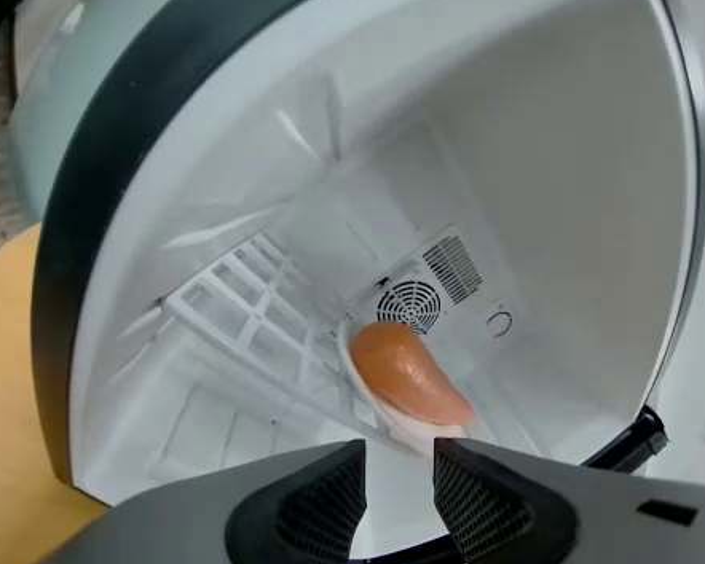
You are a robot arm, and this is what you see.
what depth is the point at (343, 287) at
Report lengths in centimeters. 27.5 centimeters.
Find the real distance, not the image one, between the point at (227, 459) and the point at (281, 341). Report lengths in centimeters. The distance is about 21.4 centimeters.
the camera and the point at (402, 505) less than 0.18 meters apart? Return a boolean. False
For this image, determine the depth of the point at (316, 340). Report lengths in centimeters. Somewhere near 15.6 centimeters.
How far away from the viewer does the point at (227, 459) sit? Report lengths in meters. Close to 0.218 meters.
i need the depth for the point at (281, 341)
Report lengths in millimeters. Approximately 126 millimeters.
